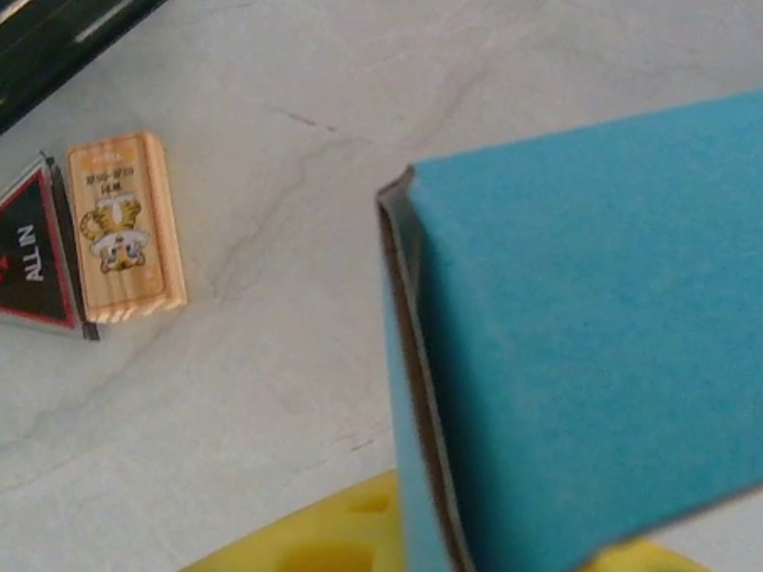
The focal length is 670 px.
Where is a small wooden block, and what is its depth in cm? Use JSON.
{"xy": [120, 195], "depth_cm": 21.9}
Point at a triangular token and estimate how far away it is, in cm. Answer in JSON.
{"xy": [4, 271], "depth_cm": 22.1}
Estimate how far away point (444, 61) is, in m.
0.243
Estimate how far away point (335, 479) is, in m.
0.214
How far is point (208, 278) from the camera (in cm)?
22.8
